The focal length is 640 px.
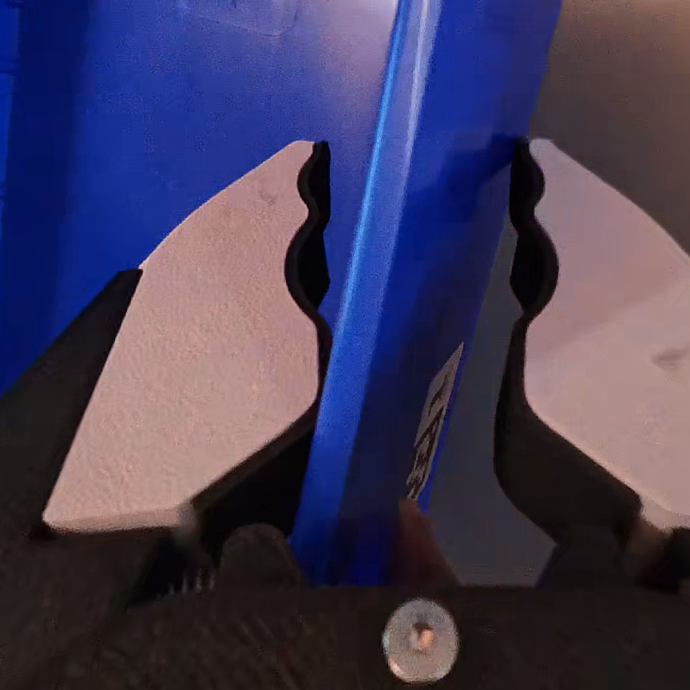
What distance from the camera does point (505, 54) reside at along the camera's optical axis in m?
0.09

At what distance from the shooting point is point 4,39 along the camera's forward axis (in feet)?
0.73

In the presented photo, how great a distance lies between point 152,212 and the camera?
0.717 feet

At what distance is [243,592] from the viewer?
0.199ft

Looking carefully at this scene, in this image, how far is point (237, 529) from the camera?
0.243 feet

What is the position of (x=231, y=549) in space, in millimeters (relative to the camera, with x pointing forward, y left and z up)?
(67, 10, -17)

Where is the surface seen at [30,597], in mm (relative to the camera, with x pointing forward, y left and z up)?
(66, 26, -20)

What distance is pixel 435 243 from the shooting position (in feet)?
0.30

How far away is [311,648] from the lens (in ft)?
0.19

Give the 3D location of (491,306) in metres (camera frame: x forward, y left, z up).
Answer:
(0.238, -0.055, 0.016)

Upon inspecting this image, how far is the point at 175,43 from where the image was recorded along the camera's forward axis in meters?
0.20

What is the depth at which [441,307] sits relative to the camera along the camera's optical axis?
109 millimetres
